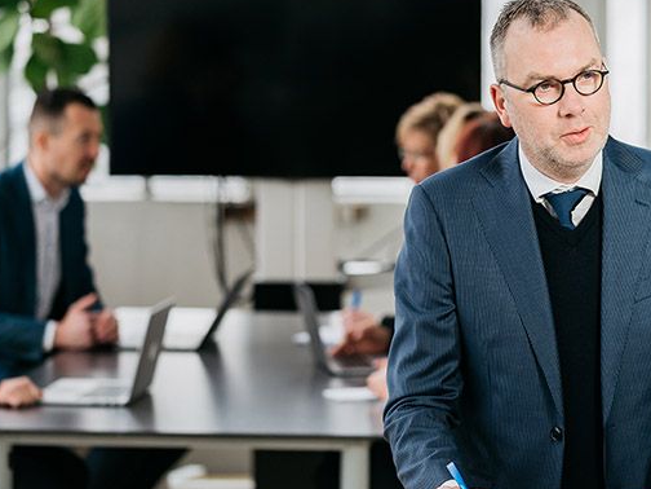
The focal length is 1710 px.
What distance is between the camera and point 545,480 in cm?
258

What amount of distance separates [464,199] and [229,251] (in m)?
4.45

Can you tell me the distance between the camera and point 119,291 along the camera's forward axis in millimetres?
7033

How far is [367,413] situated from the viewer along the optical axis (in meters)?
4.10

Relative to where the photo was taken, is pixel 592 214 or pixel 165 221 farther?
pixel 165 221

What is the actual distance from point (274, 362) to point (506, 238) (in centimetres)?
235

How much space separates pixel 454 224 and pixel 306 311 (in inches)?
86.1

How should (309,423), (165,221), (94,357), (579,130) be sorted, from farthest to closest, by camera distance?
(165,221) > (94,357) > (309,423) > (579,130)

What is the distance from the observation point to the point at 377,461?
4.45m

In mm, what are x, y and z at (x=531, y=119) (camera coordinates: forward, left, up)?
(2462, -299, 181)

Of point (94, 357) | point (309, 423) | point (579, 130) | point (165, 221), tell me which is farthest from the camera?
point (165, 221)

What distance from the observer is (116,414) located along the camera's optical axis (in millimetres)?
4053

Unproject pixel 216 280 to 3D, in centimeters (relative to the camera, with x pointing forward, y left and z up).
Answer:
(703, 45, -15)

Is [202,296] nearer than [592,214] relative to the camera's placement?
No

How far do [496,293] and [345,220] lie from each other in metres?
4.37

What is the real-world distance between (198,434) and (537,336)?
147cm

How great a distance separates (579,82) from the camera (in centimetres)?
242

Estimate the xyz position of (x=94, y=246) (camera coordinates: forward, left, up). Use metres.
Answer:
(7.03, 0.94, -0.01)

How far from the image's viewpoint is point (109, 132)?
6346mm

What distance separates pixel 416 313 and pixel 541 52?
44cm

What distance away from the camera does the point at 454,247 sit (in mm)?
2579

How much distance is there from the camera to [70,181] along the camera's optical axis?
5289 millimetres

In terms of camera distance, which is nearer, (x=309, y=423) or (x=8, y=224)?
(x=309, y=423)
